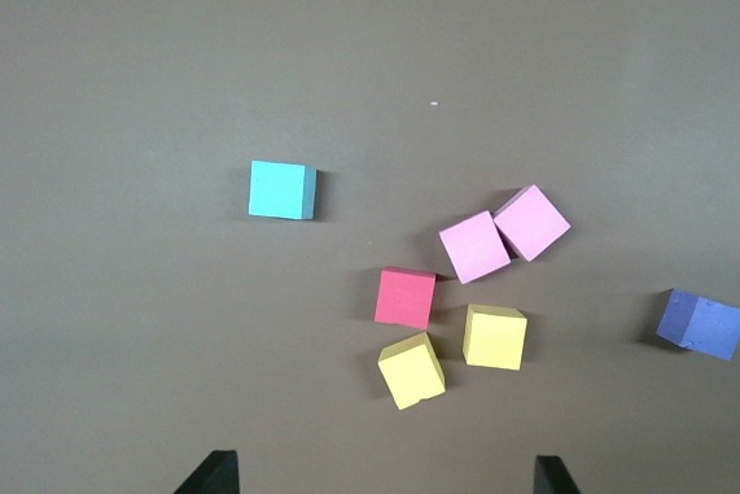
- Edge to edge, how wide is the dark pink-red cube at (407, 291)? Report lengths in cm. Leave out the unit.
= 6.0
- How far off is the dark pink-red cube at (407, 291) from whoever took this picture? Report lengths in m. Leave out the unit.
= 0.566
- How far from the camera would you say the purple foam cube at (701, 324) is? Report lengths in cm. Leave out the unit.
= 56.4
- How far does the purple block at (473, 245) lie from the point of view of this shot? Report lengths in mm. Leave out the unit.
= 556
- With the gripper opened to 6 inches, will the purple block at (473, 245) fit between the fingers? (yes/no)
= Yes.
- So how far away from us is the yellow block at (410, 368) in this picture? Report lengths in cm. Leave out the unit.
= 58.0
